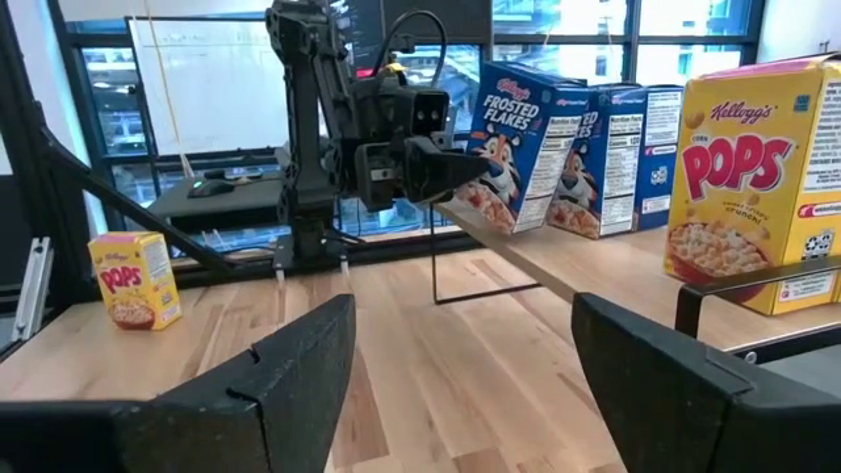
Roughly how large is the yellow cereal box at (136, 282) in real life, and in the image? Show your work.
True size ~ 12.8 cm
Edges: (124, 232), (148, 328)
Apparent size = sqrt((148 - 124)**2 + (328 - 232)**2) = 99 px
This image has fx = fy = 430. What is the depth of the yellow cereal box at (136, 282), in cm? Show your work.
Depth = focal length * true size / apparent size = 430 * 12.8 / 99 = 55.6 cm
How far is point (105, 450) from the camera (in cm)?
3.6
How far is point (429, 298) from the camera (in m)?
0.61
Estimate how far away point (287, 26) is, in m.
0.56
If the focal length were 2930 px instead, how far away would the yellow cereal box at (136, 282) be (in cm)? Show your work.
Depth = focal length * true size / apparent size = 2930 * 12.8 / 99 = 378.8 cm
